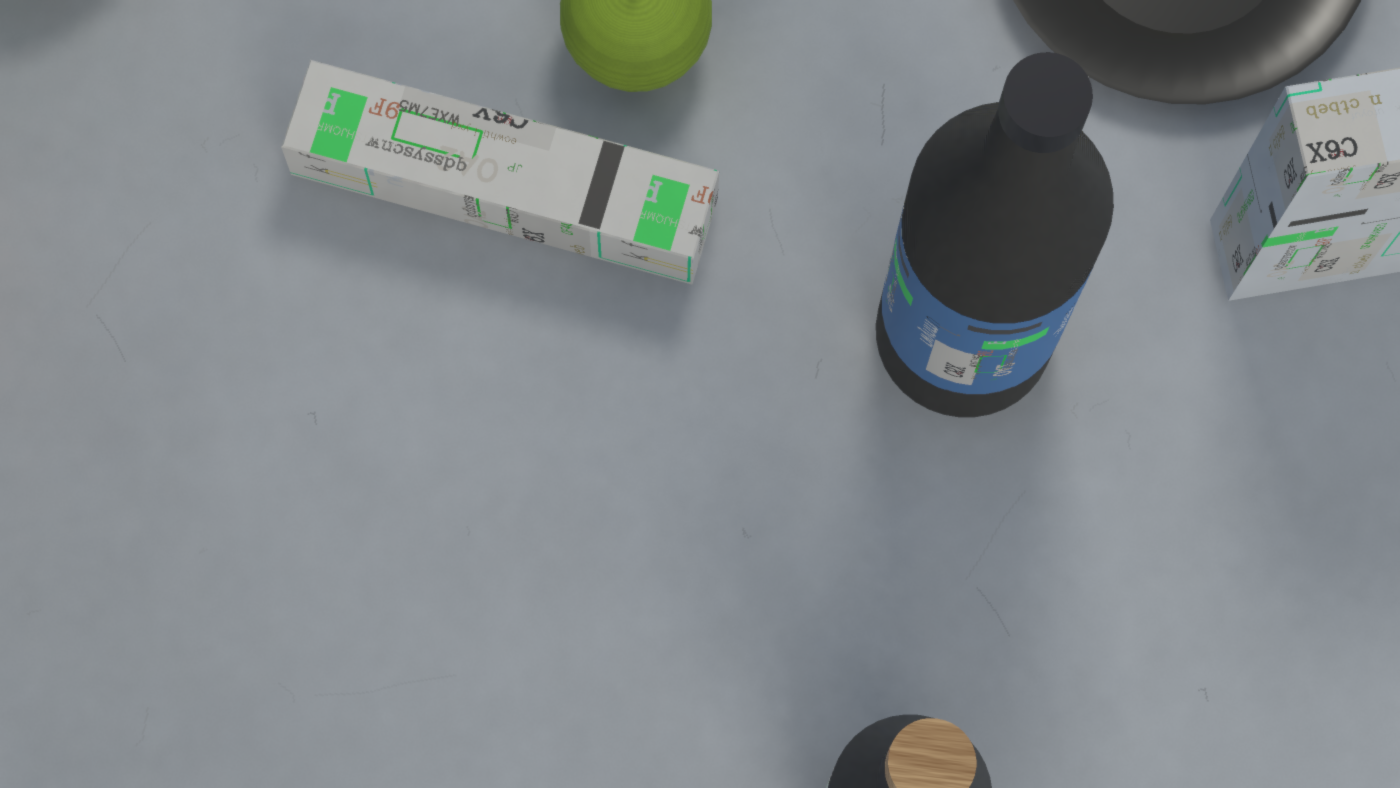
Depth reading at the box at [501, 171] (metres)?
1.33
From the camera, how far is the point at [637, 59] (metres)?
1.33
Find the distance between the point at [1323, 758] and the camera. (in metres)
1.31
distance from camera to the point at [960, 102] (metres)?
1.38
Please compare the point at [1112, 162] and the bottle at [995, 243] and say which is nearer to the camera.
bottle at [995, 243]
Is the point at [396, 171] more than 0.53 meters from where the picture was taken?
yes
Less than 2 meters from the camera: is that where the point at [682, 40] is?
yes
